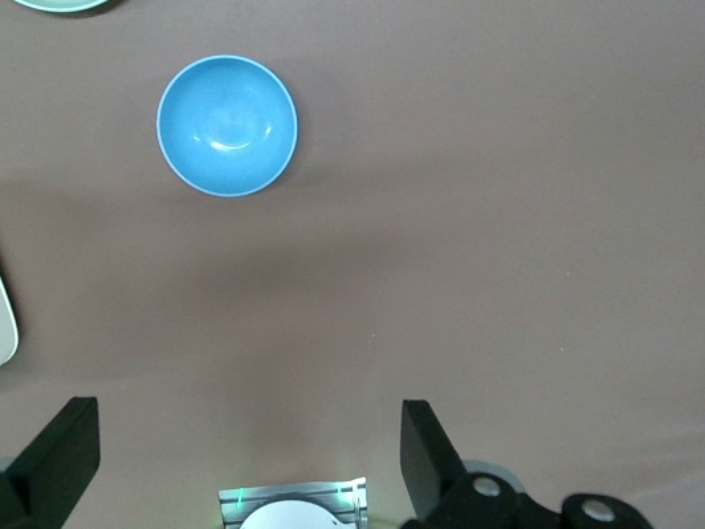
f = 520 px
what correction lines the end effector up with the blue bowl at pixel 225,114? horizontal and vertical
=> 0.050 meters left and 0.134 meters up in the gripper's own frame.
how much further does the gripper need to advance to be level with the blue bowl at pixel 225,114
=> That'd be 0.370 meters.
